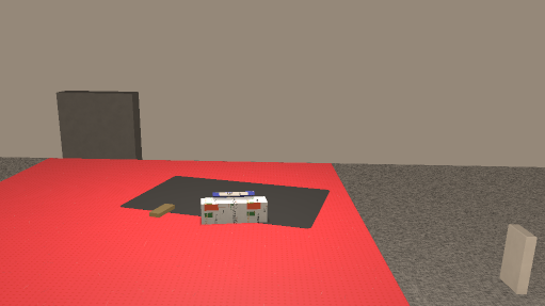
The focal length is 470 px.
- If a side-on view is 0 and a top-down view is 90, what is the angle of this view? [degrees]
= 12
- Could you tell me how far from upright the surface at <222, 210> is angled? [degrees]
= 0
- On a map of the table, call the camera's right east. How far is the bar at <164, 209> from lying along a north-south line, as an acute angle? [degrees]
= 18
